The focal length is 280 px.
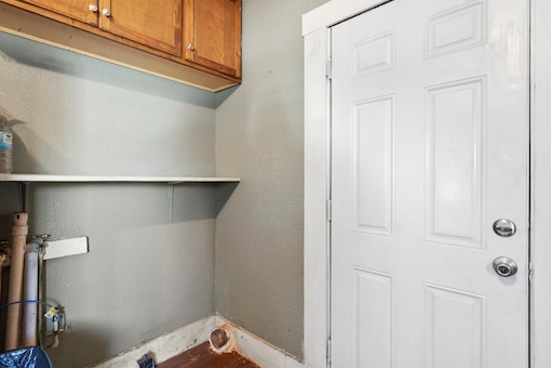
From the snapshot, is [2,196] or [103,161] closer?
[2,196]

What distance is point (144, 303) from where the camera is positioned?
164 cm

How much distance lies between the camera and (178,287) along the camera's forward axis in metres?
1.81

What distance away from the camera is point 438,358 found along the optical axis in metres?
1.16

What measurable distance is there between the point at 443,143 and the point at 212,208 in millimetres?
1469

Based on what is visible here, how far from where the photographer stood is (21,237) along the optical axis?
112 cm

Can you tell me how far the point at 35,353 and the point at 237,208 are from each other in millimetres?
1217

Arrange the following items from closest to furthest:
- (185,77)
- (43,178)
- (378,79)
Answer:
(43,178)
(378,79)
(185,77)

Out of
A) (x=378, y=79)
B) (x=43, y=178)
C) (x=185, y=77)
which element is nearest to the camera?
(x=43, y=178)

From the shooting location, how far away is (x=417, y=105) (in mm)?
1199

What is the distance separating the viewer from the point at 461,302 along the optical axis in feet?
3.66

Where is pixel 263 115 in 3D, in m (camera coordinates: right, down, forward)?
(-0.09, -0.42, 1.74)

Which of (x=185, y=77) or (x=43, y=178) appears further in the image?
(x=185, y=77)

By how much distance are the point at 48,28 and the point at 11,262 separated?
40.6 inches

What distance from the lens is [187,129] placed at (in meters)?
1.86

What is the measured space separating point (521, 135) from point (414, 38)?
0.54 metres

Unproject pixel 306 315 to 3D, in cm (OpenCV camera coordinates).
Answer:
(16, 71, 152)

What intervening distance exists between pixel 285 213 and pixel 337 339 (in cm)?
70

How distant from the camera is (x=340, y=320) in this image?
4.66ft

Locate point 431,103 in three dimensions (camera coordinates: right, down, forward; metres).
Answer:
(0.61, -0.32, 1.17)

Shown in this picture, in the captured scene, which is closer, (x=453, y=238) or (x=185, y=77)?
(x=453, y=238)

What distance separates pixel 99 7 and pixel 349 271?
5.47 ft

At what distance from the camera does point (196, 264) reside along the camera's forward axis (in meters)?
1.92
